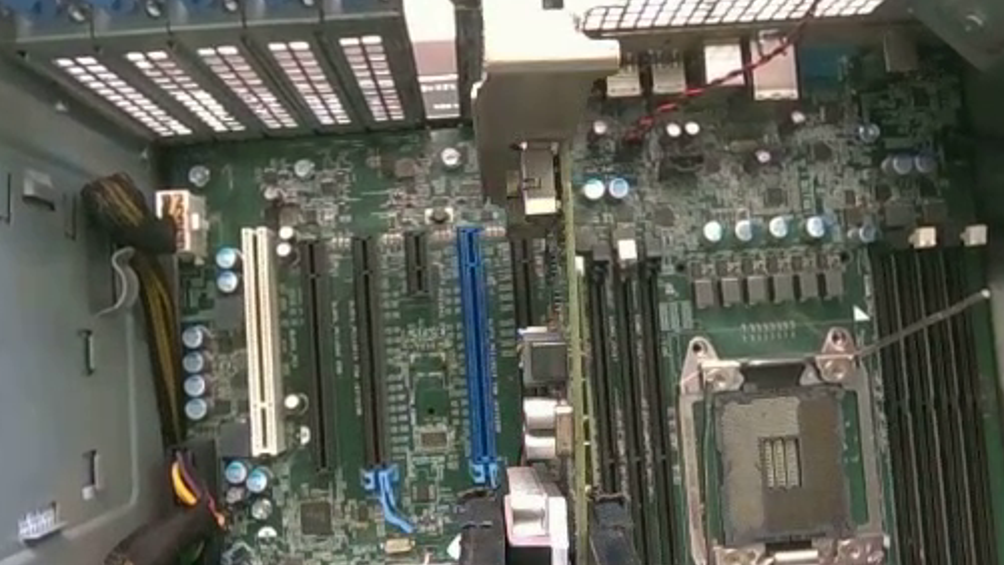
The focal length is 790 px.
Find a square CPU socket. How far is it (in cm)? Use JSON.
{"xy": [780, 437], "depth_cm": 30.6}
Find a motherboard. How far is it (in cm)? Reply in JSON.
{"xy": [373, 321], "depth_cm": 30.4}
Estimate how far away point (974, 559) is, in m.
0.303
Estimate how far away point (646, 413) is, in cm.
30.5
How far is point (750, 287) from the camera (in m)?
0.308
